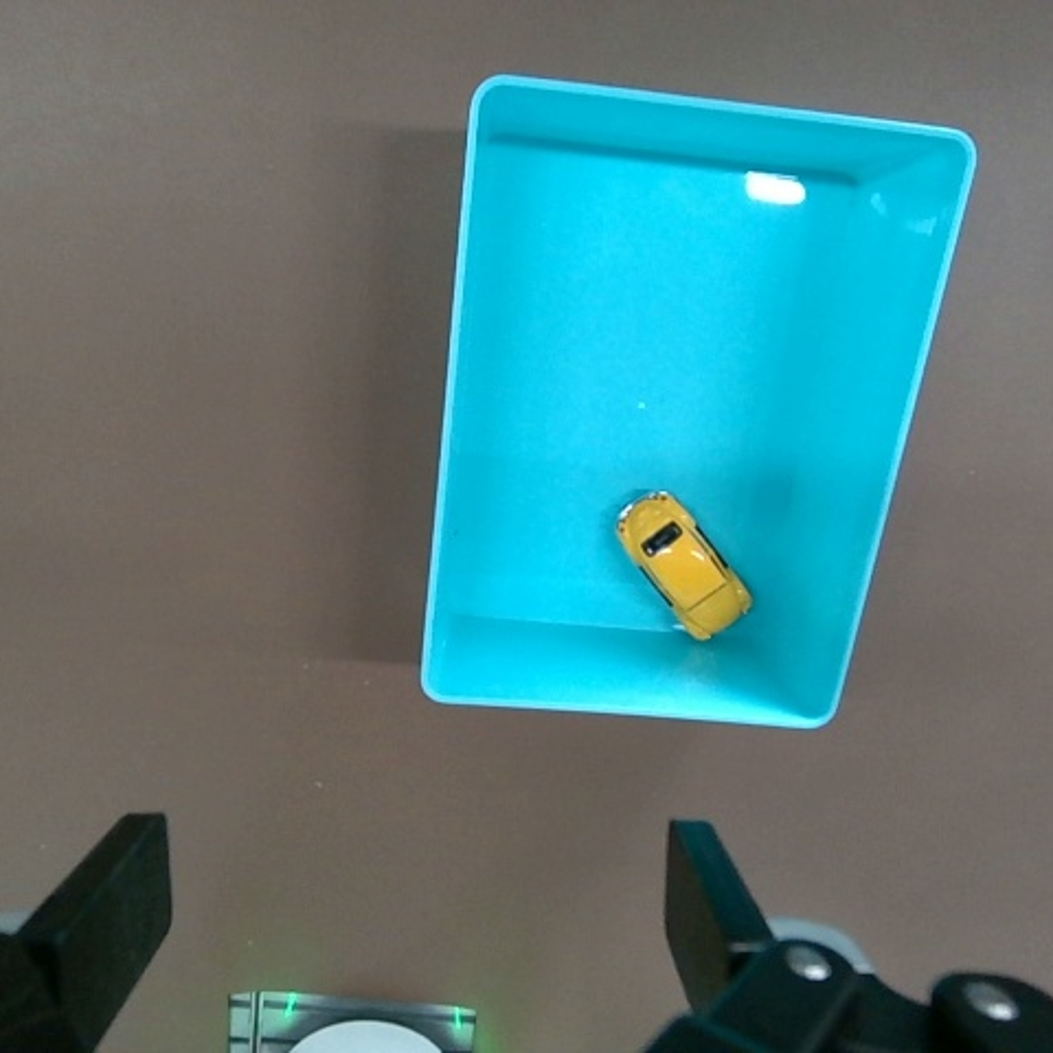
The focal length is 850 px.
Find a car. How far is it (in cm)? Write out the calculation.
Location: (683, 567)
Opposite edges: (634, 503), (729, 626)
Size in pixels = sqrt((729 - 634)**2 + (626 - 503)**2) = 155 px
Actual size ~ 10.4 cm
Distance = focal length * actual size / size in pixels = 850 * 10.4 / 155 = 57.0 cm
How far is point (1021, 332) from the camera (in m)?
0.53
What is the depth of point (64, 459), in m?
0.53
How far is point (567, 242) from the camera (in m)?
0.50
